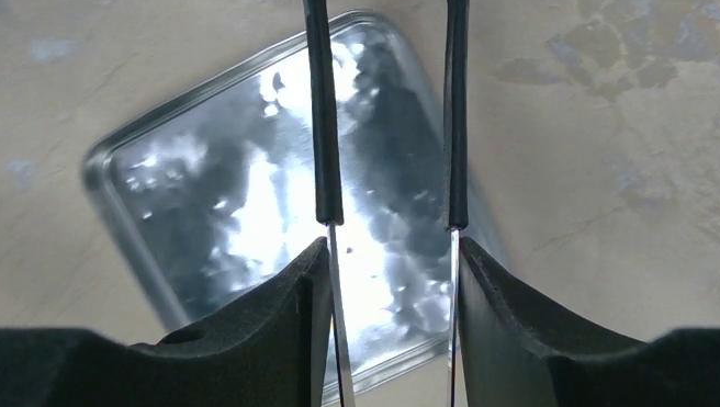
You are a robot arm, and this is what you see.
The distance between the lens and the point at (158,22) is 9.8 in.
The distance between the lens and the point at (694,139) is 9.5 in.
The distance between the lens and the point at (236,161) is 10.2 in.
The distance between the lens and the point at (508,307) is 3.4 in.
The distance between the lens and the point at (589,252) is 10.3 in.
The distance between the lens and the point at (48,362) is 1.4 in.
